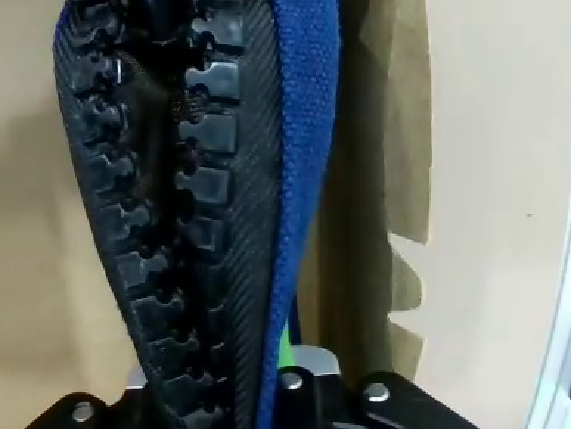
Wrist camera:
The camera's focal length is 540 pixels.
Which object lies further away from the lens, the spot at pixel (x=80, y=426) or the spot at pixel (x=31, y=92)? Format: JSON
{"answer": "spot at pixel (x=31, y=92)"}

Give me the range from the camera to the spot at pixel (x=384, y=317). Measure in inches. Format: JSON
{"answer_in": 6.5}

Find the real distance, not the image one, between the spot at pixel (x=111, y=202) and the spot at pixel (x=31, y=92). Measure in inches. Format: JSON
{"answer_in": 4.9}

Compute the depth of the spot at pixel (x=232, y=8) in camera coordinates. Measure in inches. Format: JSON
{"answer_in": 3.1}

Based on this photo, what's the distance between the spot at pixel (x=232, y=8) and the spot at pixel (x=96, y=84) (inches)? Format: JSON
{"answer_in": 1.0}

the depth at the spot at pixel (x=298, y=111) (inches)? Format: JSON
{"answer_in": 3.4}

